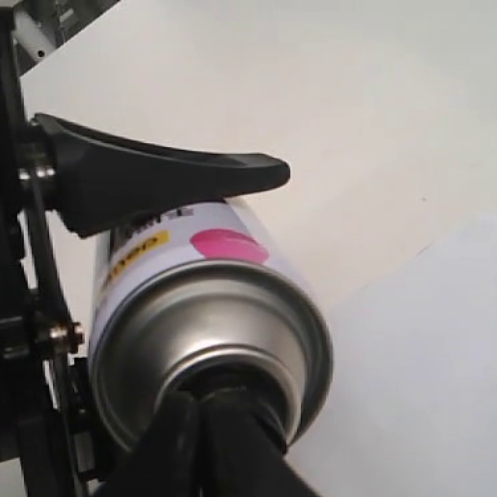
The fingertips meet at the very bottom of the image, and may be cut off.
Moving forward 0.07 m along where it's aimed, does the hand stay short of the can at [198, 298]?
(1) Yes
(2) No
(2) No
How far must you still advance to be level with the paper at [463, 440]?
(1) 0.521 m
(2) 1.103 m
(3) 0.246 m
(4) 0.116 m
(4) 0.116 m
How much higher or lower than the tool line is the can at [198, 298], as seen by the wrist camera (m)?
0.019 m up
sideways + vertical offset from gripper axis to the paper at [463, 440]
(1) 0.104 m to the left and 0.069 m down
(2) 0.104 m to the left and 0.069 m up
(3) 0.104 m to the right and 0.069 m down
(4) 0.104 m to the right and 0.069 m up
(3) 0.104 m to the right and 0.069 m down
